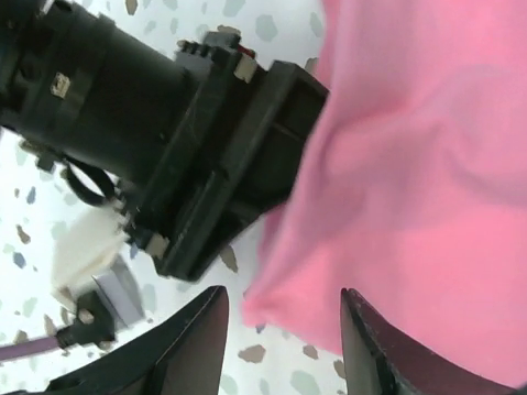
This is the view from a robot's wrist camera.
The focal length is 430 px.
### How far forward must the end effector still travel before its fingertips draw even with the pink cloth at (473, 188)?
3.6 inches

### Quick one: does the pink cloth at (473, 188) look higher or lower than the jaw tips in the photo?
higher

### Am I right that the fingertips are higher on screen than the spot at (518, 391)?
yes

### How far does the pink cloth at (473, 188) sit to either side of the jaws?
4.0 inches right

